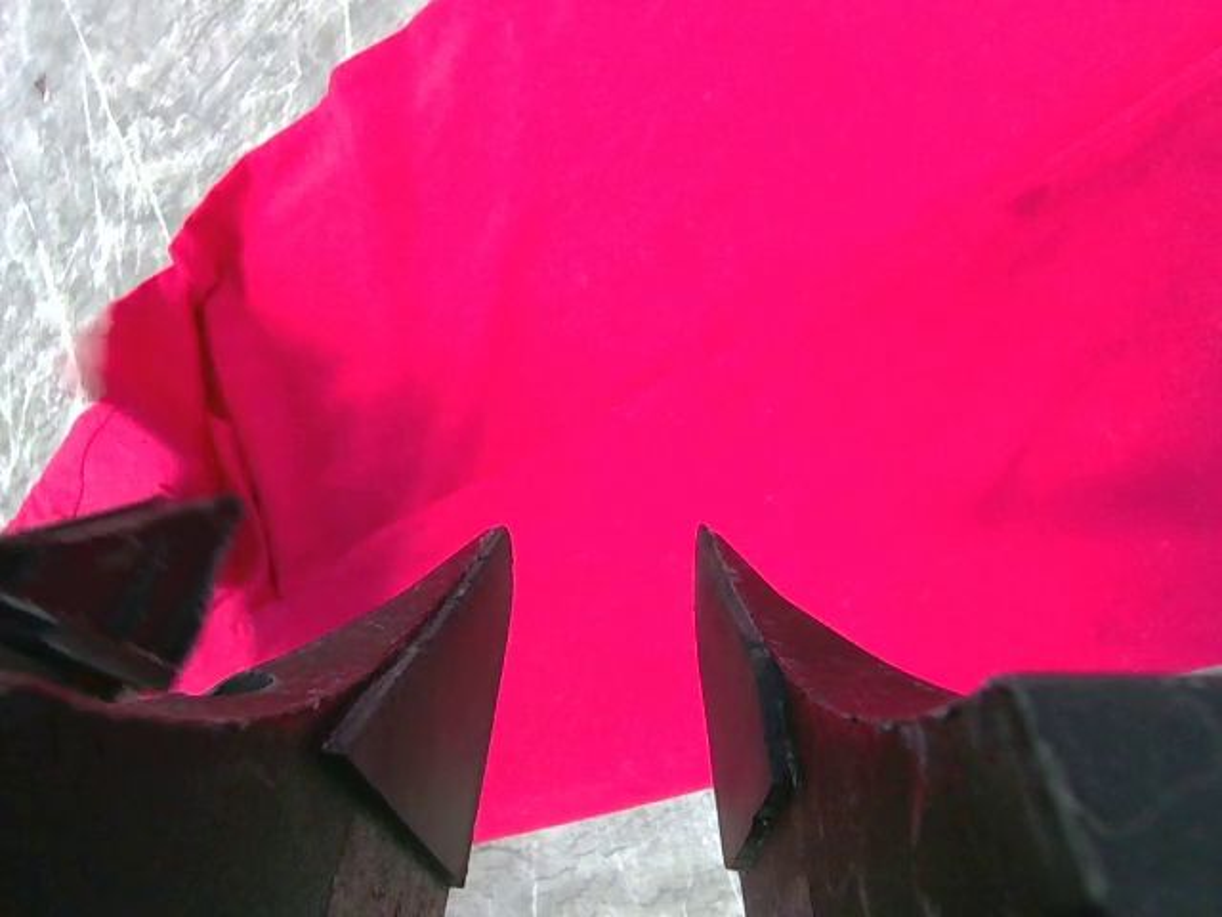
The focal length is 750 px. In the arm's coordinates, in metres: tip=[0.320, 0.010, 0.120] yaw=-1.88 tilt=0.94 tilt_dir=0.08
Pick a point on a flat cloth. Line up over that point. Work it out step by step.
Flat cloth: pixel (762, 251)
Spot straight below the gripper: (770, 501)
Gap right in the image ≈ -0.003 m
Gap up in the image ≈ 0.081 m
Image right, in the arm's axes = (cos(yaw), sin(yaw)) = (cos(-1.88), sin(-1.88)) = (-0.304, -0.953)
Image up, in the arm's axes = (-sin(yaw), cos(yaw)) = (0.953, -0.304)
Move = gap right × image right + gap up × image up = -0.003 × (-0.304, -0.953) + 0.081 × (0.953, -0.304) = (0.078, -0.022) m
Goal = tip + move = (0.320, 0.010) + (0.078, -0.022) = (0.398, -0.012) m
Length of the move = √(0.078² + (-0.022)²) = 0.081 m
Already lined up (within 0.02 m)? 0.081 ≥ 0.02, so no
